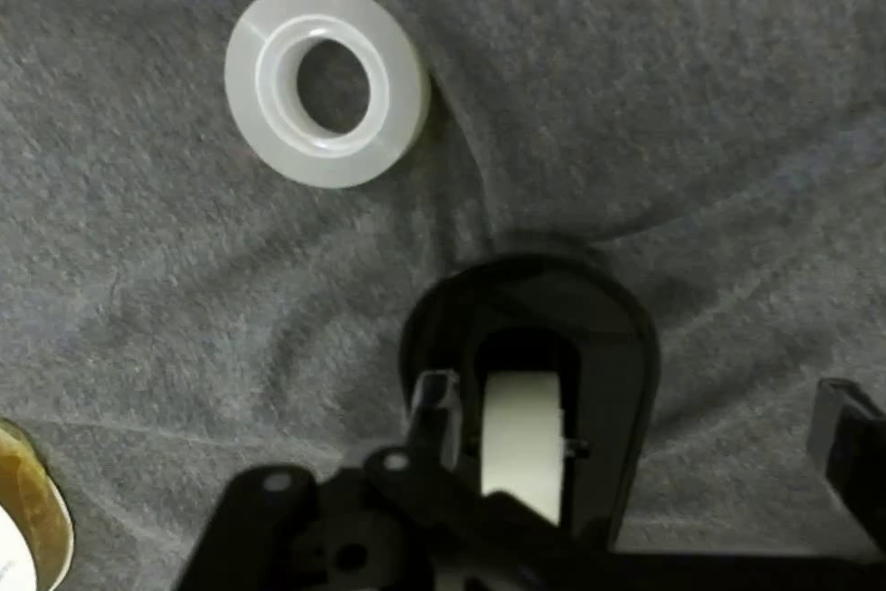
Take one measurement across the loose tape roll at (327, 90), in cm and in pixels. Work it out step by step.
Real size ≈ 5.4 cm
Edges: (227, 94), (428, 94)
Size in the image = 428 - 227 = 201 px
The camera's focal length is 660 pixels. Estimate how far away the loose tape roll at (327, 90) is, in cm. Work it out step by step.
Depth = focal length × real size / size in the image = 660 × 5.4 / 201 = 17.7 cm
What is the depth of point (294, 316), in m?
0.223
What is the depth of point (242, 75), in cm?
17.9
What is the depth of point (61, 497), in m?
0.255
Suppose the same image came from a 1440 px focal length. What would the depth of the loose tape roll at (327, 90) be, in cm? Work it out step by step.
Depth = focal length × real size / size in the image = 1440 × 5.4 / 201 = 38.7 cm
